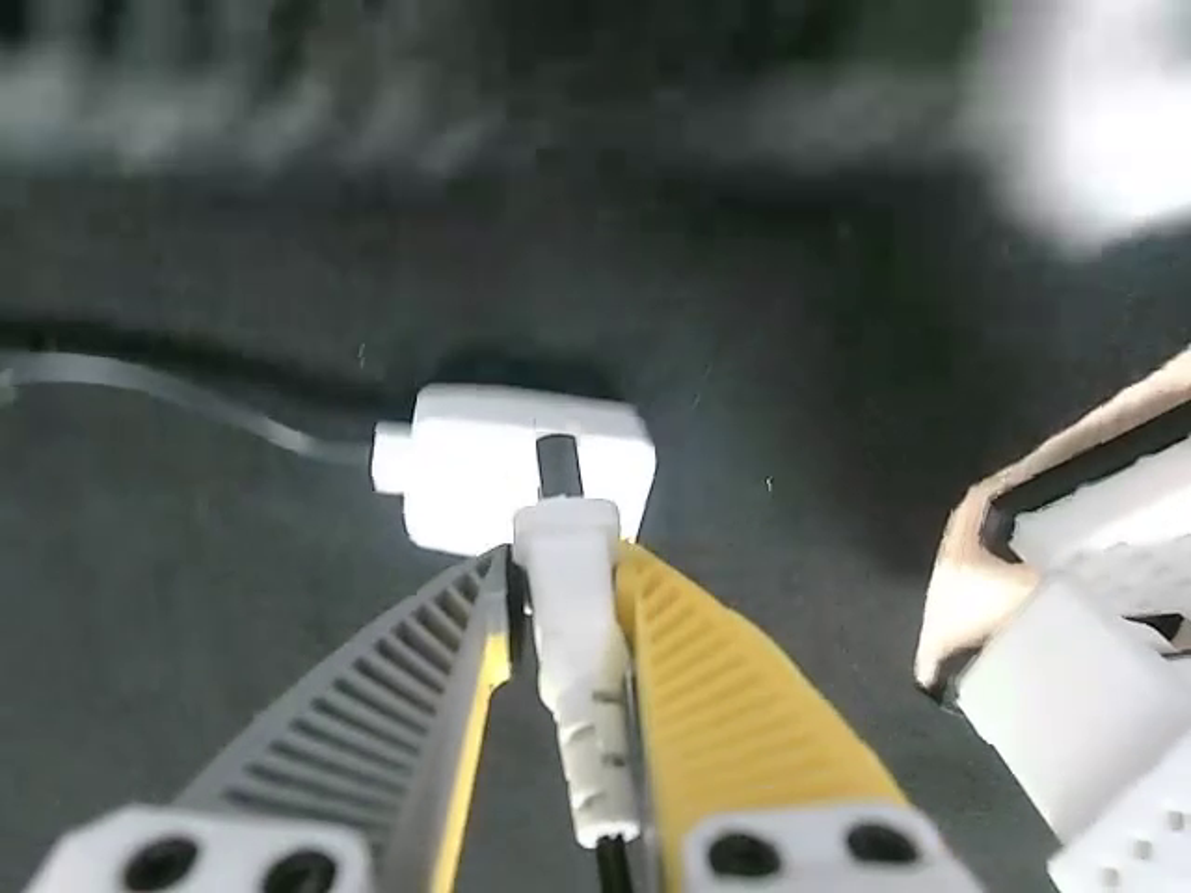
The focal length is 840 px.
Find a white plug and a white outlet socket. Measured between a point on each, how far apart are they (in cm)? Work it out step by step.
White plug: pixel (574, 652), depth ≈ 11.8 cm
White outlet socket: pixel (456, 467), depth ≈ 17.6 cm
Difference across the image ≈ 3.4 cm
Depth difference = 17.6 - 11.8 = 5.8 cm
Straight-line distance = √(difference across the image² + depth difference²) = √(3.4² + 5.8²) = 6.7 cm
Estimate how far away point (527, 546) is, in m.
0.125
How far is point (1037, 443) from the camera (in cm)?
21.0
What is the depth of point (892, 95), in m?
0.167
